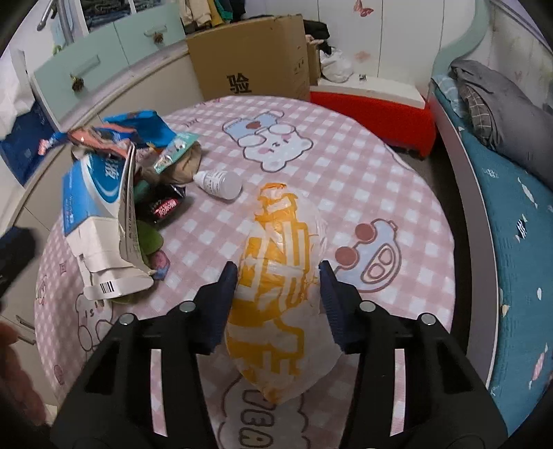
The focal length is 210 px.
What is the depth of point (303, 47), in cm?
78.4
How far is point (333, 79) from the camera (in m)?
1.05
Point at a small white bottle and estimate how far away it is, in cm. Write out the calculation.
Location: (221, 181)
Endpoints: (217, 198), (218, 171)
Size in the image = sqrt((218 - 217)^2 + (198 - 171)^2) = 27 px
Real size ≈ 2.4 cm
Distance = focal length * real size / size in the image = 210 * 2.4 / 27 = 18.7 cm
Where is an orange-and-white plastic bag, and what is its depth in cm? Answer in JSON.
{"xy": [280, 276], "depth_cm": 10.3}
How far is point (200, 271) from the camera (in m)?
0.16
